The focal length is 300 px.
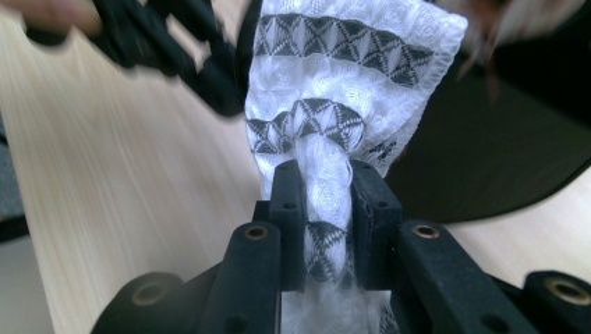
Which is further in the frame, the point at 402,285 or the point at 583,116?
the point at 583,116

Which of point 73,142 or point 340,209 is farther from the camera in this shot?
point 73,142

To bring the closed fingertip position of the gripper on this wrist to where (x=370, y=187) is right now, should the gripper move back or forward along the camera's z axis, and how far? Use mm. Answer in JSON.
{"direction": "back", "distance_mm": 30}

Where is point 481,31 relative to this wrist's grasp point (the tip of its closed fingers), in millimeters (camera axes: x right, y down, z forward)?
(62, -60, 1)

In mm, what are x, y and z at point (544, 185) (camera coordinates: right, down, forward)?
(142, 10, 170)

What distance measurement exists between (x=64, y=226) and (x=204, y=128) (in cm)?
13.5

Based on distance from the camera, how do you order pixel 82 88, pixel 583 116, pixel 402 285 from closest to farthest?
pixel 402 285
pixel 583 116
pixel 82 88

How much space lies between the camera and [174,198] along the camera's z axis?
248 mm

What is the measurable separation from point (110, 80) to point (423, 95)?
31.3 centimetres

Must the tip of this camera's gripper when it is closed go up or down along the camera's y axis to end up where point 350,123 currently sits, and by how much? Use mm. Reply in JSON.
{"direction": "up", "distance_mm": 22}

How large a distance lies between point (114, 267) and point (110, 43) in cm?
16.1

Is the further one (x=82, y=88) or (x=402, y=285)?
(x=82, y=88)

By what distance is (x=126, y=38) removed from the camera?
0.149m

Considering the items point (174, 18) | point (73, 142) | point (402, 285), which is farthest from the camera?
point (73, 142)

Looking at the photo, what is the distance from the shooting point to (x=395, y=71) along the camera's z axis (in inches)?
3.65

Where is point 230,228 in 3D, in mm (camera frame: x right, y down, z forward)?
(-50, 48, 238)

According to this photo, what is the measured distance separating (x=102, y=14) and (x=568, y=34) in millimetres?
193

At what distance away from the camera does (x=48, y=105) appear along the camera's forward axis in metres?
0.287

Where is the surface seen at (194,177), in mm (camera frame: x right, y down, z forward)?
(-85, 8, 257)

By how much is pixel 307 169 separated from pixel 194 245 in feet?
0.568

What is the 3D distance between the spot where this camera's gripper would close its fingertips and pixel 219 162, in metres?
0.169

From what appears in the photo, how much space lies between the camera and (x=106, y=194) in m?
0.249

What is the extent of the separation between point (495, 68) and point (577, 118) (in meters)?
0.049

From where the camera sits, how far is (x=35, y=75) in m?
0.302

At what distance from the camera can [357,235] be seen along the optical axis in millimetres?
81

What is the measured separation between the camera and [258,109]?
4.31 inches

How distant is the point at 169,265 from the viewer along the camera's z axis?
22.5 cm
